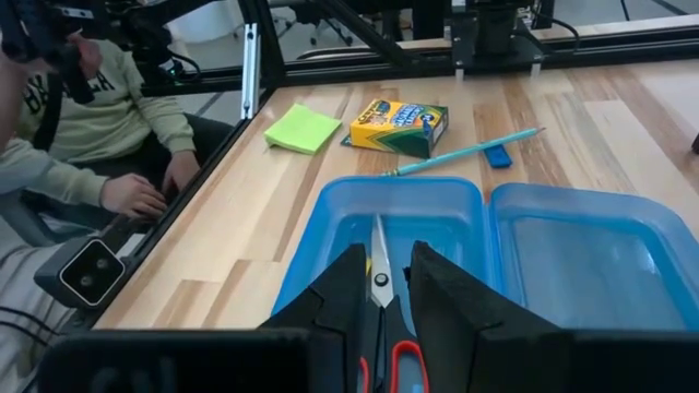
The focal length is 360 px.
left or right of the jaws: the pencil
right
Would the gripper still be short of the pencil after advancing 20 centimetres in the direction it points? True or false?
true
